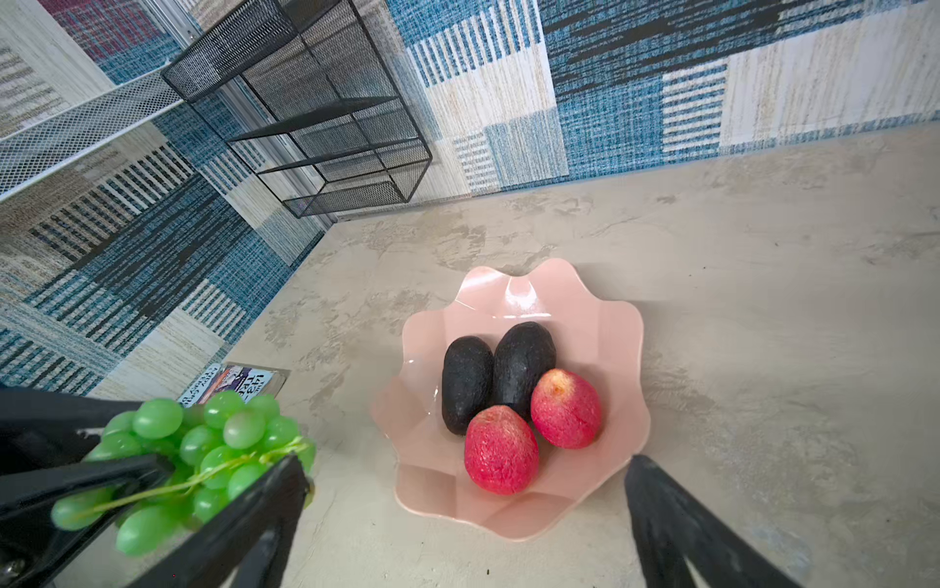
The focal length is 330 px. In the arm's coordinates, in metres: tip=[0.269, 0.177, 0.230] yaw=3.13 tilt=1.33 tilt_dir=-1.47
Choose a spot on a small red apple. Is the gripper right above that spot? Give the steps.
Small red apple: at (566, 403)
Spot straight below the gripper: below the picture
Error right in the picture ≈ 0.024 m
Error up in the picture ≈ 0.095 m
Picture right, in the arm's axes = (cos(yaw), sin(yaw)) = (cos(3.13), sin(3.13)) = (-1.000, 0.012)
Picture up, in the arm's axes = (-sin(yaw), cos(yaw)) = (-0.012, -1.000)
Move = error right * picture right + error up * picture up = 0.024 * (-1.000, 0.012) + 0.095 * (-0.012, -1.000) = (-0.025, -0.095) m
Goal = tip + move = (0.269, 0.177) + (-0.025, -0.095) = (0.244, 0.082) m
Length of the move = sqrt((-0.025)^2 + (-0.095)^2) = 0.098 m
Lined up (within 0.02 m)? 0.098 >= 0.02, so no
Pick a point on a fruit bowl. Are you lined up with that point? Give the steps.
Fruit bowl: at (595, 327)
Spot straight below the gripper: below the picture
Error right in the picture ≈ 0.065 m
Error up in the picture ≈ 0.174 m
Picture right, in the arm's axes = (cos(yaw), sin(yaw)) = (cos(3.13), sin(3.13)) = (-1.000, 0.012)
Picture up, in the arm's axes = (-sin(yaw), cos(yaw)) = (-0.012, -1.000)
Move = error right * picture right + error up * picture up = 0.065 * (-1.000, 0.012) + 0.174 * (-0.012, -1.000) = (-0.067, -0.173) m
Goal = tip + move = (0.269, 0.177) + (-0.067, -0.173) = (0.202, 0.004) m
Length of the move = sqrt((-0.067)^2 + (-0.173)^2) = 0.186 m
Lined up (within 0.02 m)? 0.186 >= 0.02, so no
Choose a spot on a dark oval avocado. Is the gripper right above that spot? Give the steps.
Dark oval avocado: at (468, 358)
Spot straight below the gripper: below the picture
Error right in the picture ≈ -0.058 m
Error up in the picture ≈ 0.162 m
Picture right, in the arm's axes = (cos(yaw), sin(yaw)) = (cos(3.13), sin(3.13)) = (-1.000, 0.012)
Picture up, in the arm's axes = (-sin(yaw), cos(yaw)) = (-0.012, -1.000)
Move = error right * picture right + error up * picture up = -0.058 * (-1.000, 0.012) + 0.162 * (-0.012, -1.000) = (0.056, -0.163) m
Goal = tip + move = (0.269, 0.177) + (0.056, -0.163) = (0.325, 0.014) m
Length of the move = sqrt(0.056^2 + (-0.163)^2) = 0.172 m
Lined up (within 0.02 m)? 0.172 >= 0.02, so no
